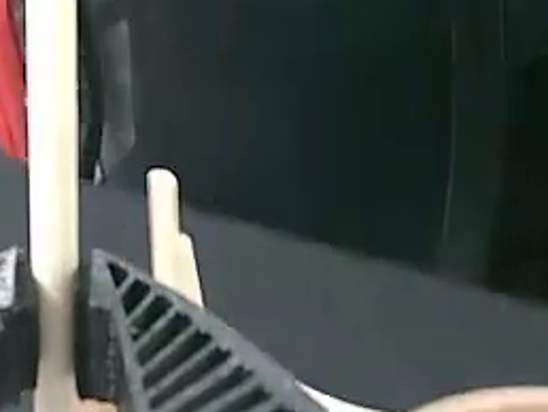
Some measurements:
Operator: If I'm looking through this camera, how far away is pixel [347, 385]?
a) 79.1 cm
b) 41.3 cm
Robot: b) 41.3 cm
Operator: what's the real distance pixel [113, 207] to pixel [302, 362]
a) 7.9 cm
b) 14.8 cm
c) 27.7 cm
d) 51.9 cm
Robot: b) 14.8 cm
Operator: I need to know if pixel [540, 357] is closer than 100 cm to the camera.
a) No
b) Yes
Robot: b) Yes
